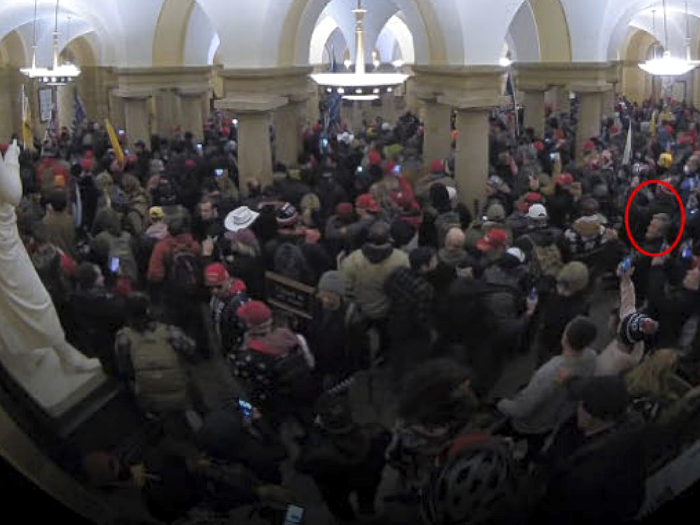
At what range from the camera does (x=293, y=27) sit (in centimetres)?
883

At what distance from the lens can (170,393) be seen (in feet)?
15.8

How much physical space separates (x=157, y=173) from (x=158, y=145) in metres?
2.57

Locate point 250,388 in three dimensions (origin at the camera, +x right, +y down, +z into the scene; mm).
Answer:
(-551, 692, 4810)

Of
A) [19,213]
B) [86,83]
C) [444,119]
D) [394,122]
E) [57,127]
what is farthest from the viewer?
[394,122]

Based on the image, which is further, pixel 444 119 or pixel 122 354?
pixel 444 119

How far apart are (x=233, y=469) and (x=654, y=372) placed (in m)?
2.39

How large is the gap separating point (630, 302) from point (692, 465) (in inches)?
43.0

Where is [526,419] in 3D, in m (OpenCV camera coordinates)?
(0.98, 0.87, 4.84)

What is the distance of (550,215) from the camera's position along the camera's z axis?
587cm

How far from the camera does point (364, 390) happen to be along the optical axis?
4789 millimetres

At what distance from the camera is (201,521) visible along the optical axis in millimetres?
5141

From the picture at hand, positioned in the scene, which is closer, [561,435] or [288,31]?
[561,435]

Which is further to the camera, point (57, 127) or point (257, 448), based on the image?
point (57, 127)

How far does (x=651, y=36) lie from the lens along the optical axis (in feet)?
87.0

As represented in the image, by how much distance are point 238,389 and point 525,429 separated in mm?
1614

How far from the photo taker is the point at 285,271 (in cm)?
491

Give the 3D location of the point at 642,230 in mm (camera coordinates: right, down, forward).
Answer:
(1617, -175, 4839)

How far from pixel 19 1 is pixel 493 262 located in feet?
10.6

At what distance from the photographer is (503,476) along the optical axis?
16.2 feet

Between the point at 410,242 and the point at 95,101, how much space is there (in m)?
3.35

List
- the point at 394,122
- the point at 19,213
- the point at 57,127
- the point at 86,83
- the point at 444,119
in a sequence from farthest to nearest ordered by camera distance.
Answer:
the point at 394,122 > the point at 444,119 > the point at 86,83 > the point at 57,127 > the point at 19,213

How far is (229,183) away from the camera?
22.7ft
